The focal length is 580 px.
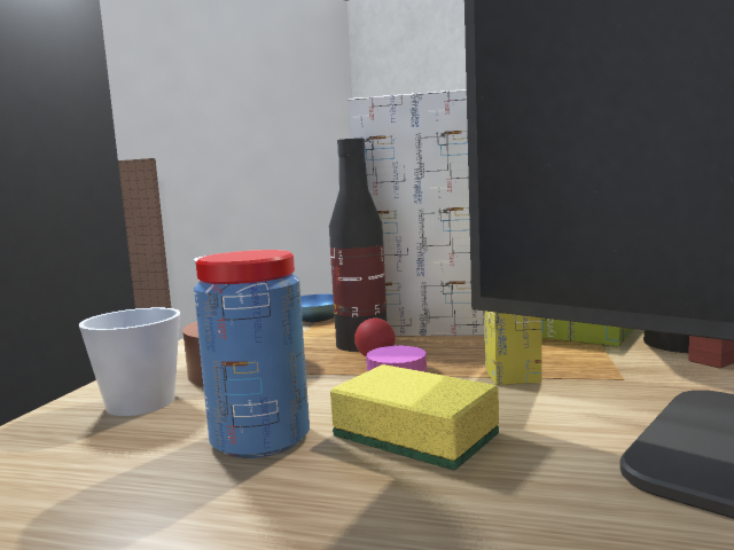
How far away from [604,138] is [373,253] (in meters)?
0.29

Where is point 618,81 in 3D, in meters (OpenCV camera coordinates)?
(0.166, -0.127, 0.381)

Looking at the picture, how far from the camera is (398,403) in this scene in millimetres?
388

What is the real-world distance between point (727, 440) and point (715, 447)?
0.050 ft

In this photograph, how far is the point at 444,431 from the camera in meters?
0.37

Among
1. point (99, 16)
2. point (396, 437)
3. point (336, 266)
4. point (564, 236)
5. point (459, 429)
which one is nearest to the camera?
point (459, 429)

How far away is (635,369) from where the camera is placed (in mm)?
537

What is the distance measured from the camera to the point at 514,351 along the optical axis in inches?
20.01

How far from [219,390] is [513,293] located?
0.765ft

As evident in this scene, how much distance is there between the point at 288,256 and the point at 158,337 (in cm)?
16.0

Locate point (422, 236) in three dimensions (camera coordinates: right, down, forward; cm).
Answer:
(6.4, -4.4, 67.0)

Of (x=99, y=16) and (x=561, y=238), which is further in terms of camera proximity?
(x=99, y=16)

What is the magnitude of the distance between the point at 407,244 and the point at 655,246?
1.071 ft

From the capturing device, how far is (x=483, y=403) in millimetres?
393

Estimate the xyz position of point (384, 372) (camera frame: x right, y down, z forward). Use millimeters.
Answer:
(14, 77, 452)

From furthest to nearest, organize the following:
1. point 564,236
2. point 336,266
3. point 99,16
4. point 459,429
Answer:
point 99,16, point 336,266, point 564,236, point 459,429

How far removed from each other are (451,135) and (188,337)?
0.35m

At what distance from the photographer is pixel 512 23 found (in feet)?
1.39

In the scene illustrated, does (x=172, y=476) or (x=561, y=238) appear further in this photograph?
(x=561, y=238)

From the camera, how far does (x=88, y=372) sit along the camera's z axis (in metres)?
0.87

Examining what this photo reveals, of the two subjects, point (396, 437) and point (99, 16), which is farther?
point (99, 16)

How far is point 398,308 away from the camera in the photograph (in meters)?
0.69

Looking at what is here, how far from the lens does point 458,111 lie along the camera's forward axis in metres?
0.64
